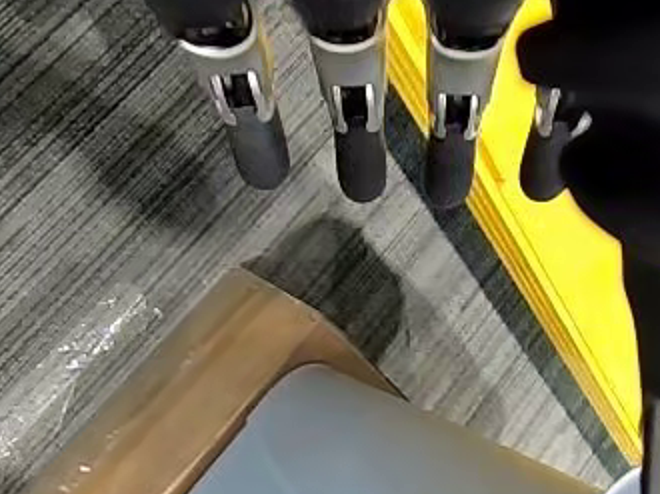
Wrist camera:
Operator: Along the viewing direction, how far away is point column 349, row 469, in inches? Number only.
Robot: 13.4
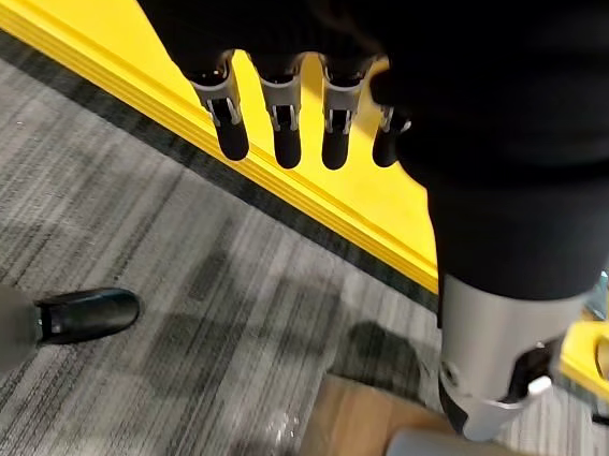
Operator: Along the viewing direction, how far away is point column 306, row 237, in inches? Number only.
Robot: 24.2
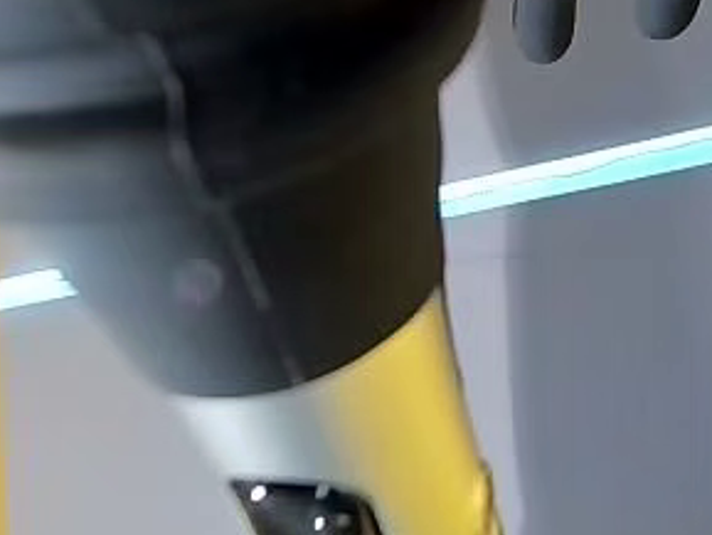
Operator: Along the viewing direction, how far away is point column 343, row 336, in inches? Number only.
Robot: 3.1
